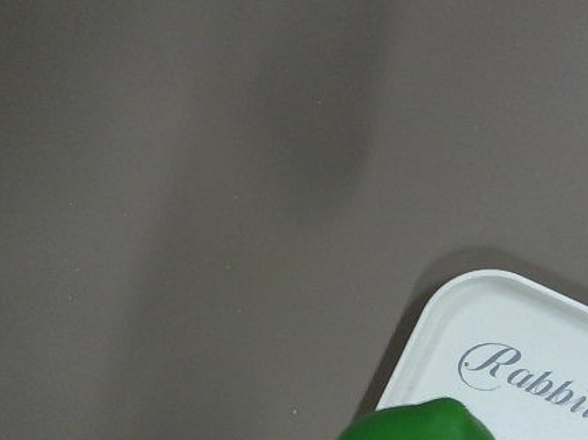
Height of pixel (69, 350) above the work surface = 0 mm
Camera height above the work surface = 313 mm
